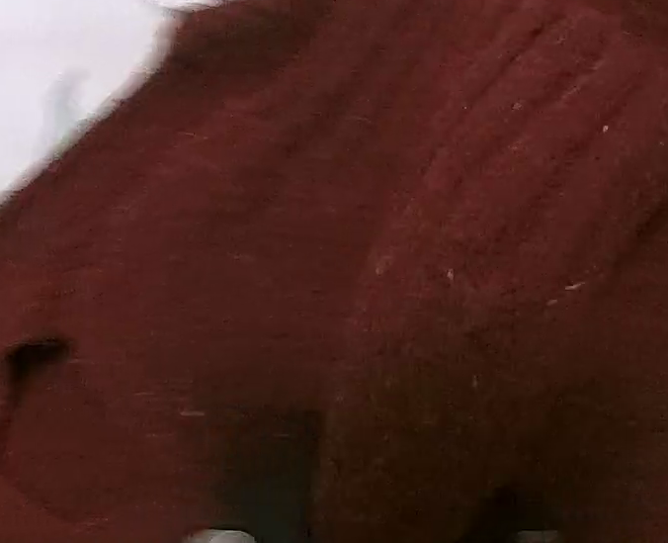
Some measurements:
the maroon sweater at column 566, row 297 distance from viewpoint: 4 inches
Euclidean distance the surface at column 597, row 131 to the surface at column 13, row 341: 6 inches
straight-line distance the surface at column 27, row 292 to the surface at column 536, row 201: 5 inches
the surface at column 13, row 341 depth: 6 inches
measured depth of the surface at column 634, row 285: 4 inches
the surface at column 536, row 201 depth from viewpoint: 4 inches
depth of the surface at column 632, row 75: 5 inches
camera depth of the surface at column 27, row 292: 6 inches
